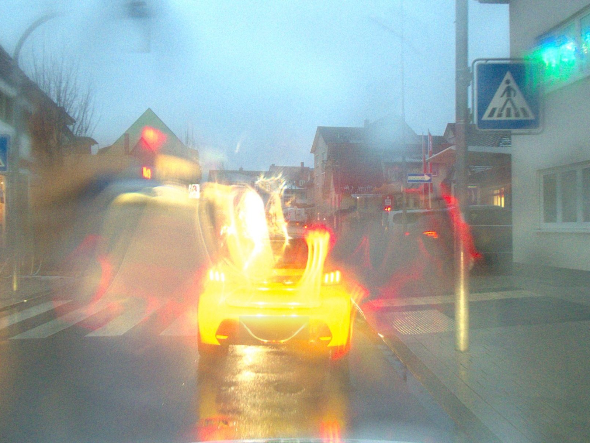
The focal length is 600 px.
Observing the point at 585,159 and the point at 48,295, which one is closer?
the point at 585,159

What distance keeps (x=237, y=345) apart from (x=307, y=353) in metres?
0.71

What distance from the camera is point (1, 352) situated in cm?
713

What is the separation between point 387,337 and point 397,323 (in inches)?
45.1

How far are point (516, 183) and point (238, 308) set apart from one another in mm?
10042

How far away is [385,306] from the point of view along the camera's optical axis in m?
10.5

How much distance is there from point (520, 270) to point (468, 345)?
7890 mm

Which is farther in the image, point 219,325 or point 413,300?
point 413,300

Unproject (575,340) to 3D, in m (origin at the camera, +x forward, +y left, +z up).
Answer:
(6.95, -3.23, -1.31)

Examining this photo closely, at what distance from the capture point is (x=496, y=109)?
685 cm

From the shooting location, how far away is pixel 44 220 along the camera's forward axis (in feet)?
85.3

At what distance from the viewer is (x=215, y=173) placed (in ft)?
184

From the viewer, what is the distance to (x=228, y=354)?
5970 mm

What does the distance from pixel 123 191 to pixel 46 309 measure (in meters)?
25.2

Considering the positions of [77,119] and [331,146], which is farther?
[331,146]

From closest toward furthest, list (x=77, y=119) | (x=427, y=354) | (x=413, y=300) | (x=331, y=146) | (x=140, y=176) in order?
(x=427, y=354) → (x=413, y=300) → (x=77, y=119) → (x=140, y=176) → (x=331, y=146)

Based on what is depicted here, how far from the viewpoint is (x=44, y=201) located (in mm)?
25932

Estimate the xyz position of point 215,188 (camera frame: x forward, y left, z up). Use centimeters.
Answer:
(5668, 763, 296)

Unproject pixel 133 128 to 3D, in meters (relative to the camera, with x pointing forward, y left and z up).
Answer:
(68.52, 18.68, 10.23)

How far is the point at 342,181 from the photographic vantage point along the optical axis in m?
61.8

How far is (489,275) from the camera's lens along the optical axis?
14170mm

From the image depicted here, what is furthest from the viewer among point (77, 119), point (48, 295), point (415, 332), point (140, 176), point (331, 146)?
point (331, 146)

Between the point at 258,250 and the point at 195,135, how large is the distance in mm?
31839
